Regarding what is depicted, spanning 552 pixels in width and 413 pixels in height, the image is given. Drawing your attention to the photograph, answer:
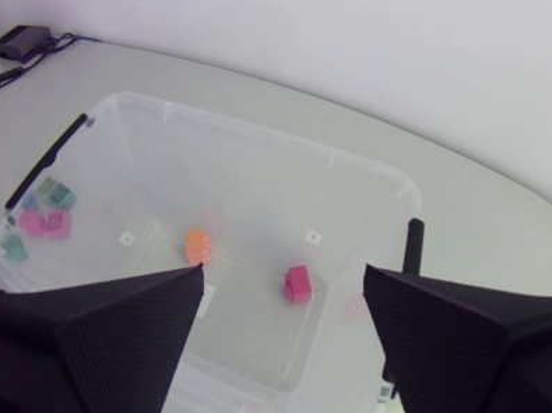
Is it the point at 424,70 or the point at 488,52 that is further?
the point at 424,70

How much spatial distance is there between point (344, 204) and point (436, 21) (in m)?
0.333

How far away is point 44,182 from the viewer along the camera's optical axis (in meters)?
0.204

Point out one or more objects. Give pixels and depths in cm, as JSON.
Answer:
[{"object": "pink brick", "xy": [299, 282], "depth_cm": 32.3}]

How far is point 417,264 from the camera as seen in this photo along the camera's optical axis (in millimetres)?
177

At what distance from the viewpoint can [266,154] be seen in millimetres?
248

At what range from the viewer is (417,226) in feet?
0.628

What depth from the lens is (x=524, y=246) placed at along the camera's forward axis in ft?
1.306

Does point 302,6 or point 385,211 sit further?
point 302,6

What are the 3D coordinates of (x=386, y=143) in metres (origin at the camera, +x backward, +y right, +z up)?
(-0.495, 0.182, 0.104)

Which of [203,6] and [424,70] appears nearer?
[424,70]

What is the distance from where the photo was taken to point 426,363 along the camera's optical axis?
6.8 centimetres

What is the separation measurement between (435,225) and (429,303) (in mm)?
391

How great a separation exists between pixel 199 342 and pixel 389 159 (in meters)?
0.376

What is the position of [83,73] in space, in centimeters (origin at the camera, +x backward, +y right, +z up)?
(-56.5, -43.1, 28.9)

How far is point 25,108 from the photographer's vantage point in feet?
1.638

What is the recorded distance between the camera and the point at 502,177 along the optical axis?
1.571 ft

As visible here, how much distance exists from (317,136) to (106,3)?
1.943ft
